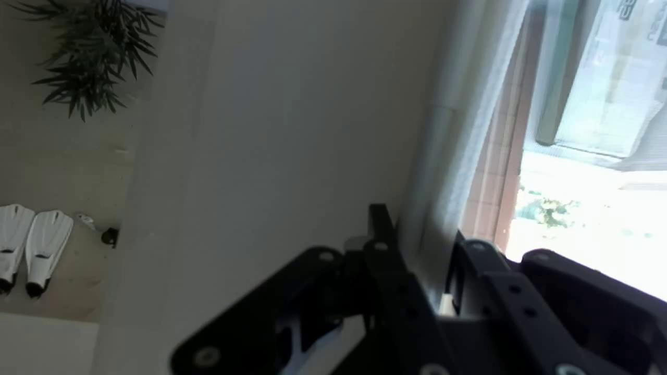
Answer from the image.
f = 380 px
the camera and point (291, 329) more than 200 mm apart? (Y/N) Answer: N
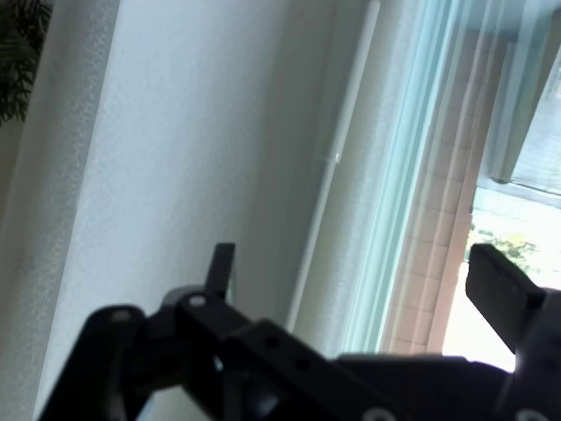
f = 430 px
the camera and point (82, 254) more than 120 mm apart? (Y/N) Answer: Y
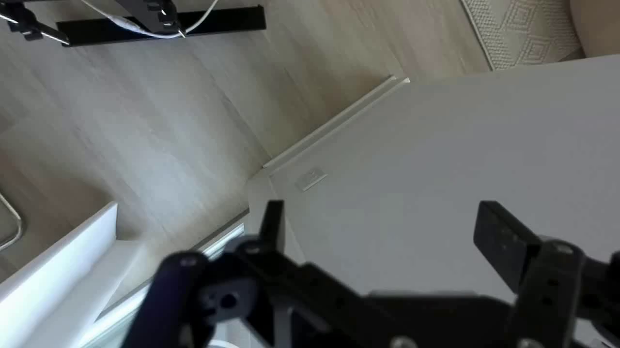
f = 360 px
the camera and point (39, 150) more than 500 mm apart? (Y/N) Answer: Y
